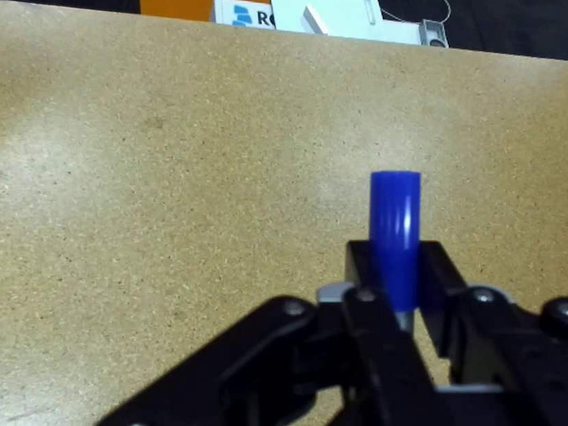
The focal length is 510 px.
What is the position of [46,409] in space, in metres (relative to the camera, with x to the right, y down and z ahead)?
(-0.141, 0.117, 0.308)

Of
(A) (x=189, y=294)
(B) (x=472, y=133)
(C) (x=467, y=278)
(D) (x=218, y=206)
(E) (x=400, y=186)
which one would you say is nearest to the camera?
(E) (x=400, y=186)

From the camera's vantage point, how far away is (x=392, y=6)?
1.699m

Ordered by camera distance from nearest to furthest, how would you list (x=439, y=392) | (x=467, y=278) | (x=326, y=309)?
(x=439, y=392), (x=326, y=309), (x=467, y=278)

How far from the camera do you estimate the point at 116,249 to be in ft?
1.165

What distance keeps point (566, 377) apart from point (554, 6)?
2.321m

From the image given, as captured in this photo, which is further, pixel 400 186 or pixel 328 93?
pixel 328 93

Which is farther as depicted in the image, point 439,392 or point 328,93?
point 328,93

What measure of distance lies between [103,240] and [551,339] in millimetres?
311

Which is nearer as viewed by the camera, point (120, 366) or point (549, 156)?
point (120, 366)

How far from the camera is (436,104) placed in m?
0.502

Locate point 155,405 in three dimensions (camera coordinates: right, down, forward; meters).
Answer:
(-0.022, 0.034, 0.089)

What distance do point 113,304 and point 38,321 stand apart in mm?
44

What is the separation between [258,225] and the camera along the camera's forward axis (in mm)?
394

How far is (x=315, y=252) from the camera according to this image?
0.399 metres

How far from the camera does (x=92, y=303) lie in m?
0.337

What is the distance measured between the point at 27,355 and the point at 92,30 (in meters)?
0.257

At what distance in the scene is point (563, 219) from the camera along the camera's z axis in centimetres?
49.4

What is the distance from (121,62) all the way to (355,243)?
1.061 ft

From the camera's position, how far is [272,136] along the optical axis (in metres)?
0.429

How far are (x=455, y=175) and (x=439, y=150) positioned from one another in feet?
0.093

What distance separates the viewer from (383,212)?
0.164 meters

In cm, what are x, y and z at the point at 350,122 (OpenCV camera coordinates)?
(6.1, -8.3, 46.0)
